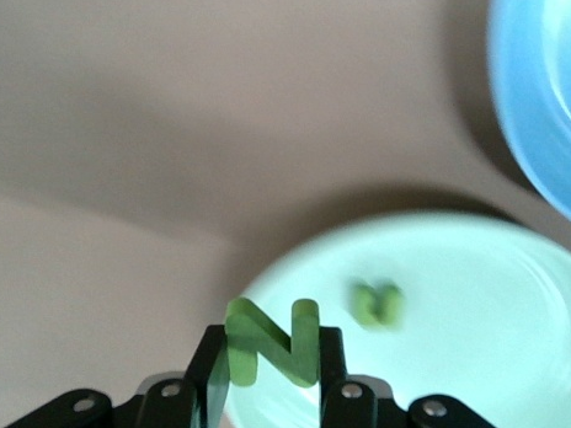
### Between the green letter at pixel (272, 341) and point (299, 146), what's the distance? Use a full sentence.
The distance from the green letter at pixel (272, 341) to point (299, 146) is 0.088m.

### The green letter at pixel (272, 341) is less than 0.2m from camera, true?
Yes

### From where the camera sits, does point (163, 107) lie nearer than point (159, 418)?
No

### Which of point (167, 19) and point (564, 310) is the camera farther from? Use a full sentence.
Out of point (167, 19) and point (564, 310), the one further from the camera is point (564, 310).

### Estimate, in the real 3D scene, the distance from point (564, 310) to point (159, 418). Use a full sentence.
The distance of point (564, 310) from point (159, 418) is about 0.210m.

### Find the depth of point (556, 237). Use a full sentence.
The photo places point (556, 237) at a depth of 0.224m.

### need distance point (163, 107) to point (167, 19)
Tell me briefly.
Straight-line distance, point (163, 107) to point (167, 19): 0.036m.

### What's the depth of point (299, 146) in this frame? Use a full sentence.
The z-distance from the camera to point (299, 146) is 0.205m.

